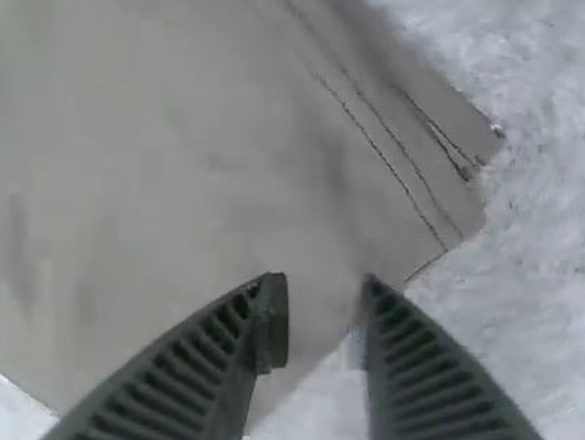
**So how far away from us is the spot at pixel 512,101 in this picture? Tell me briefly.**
Somewhere near 8.1 inches.

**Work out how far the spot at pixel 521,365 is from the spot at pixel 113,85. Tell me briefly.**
Approximately 7.1 inches.

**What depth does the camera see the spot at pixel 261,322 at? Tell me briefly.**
4.8 inches, roughly.

